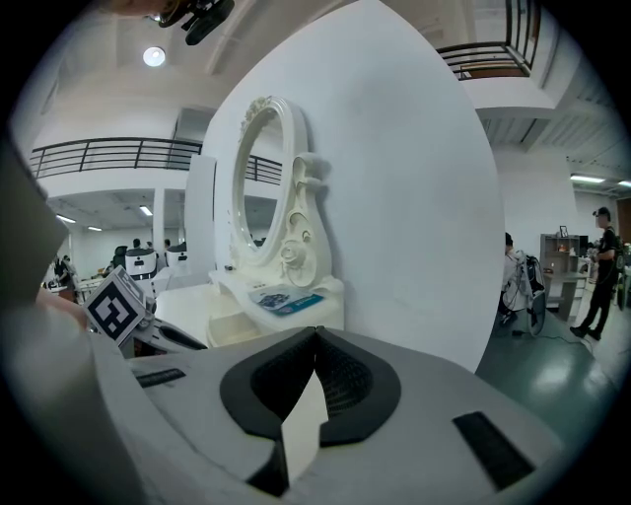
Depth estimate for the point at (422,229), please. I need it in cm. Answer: 21.8
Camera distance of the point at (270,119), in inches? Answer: 18.8
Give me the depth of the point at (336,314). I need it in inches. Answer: 11.4
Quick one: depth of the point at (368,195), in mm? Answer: 278
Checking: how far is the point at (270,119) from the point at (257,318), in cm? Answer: 70.3
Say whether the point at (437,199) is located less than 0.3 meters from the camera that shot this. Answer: yes
